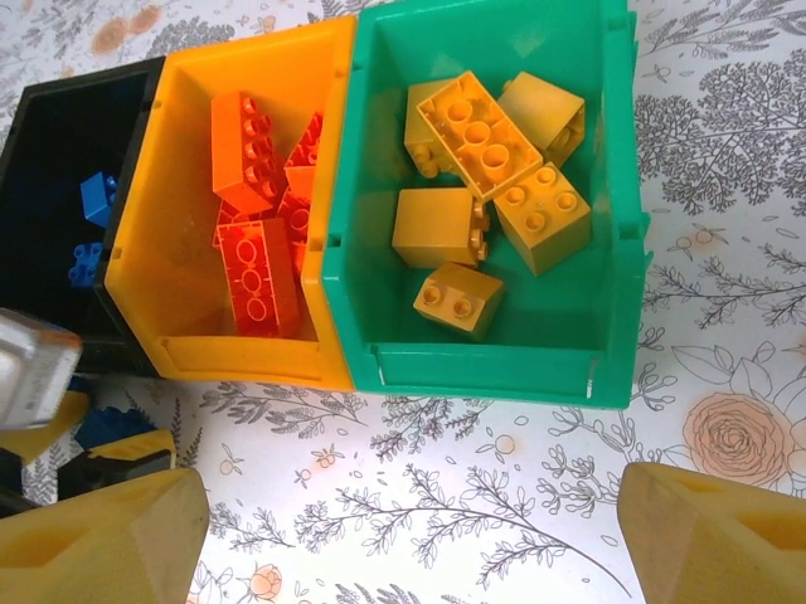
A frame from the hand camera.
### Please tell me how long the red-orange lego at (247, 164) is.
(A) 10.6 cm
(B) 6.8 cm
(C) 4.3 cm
(B)

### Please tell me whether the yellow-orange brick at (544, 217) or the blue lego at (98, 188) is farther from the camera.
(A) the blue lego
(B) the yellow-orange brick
(A)

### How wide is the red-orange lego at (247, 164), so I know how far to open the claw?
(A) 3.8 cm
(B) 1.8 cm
(A)

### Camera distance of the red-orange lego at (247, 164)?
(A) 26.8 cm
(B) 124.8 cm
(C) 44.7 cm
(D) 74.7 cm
(A)

